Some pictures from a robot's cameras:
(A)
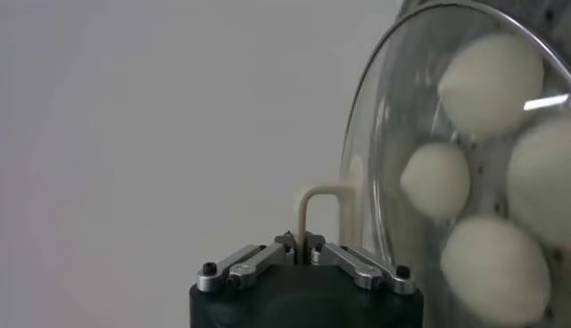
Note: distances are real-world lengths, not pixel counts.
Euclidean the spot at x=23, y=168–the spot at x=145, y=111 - 23.7 cm
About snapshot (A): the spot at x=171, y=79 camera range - 51.3 cm
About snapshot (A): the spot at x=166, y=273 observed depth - 51.4 cm
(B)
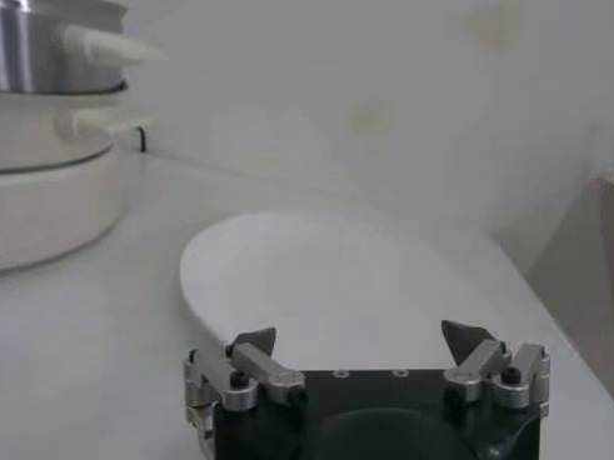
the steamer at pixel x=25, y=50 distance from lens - 30.6 cm
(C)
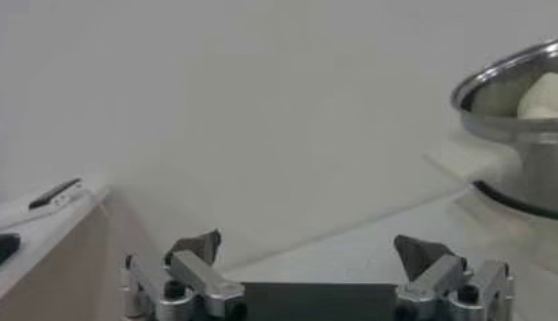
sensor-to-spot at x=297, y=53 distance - 64.6 cm
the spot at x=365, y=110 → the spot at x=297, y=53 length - 13.3 cm
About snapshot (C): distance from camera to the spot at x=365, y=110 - 66.8 cm
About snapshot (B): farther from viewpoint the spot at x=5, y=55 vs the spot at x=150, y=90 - the spot at x=150, y=90
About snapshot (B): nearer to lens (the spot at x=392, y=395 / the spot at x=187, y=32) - the spot at x=392, y=395
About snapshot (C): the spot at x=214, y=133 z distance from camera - 67.9 cm
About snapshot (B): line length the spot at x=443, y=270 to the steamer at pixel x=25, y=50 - 46.2 cm
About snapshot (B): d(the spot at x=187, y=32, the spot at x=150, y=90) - 11.0 cm
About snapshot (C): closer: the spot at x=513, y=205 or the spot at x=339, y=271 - the spot at x=513, y=205
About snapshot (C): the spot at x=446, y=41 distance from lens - 63.8 cm
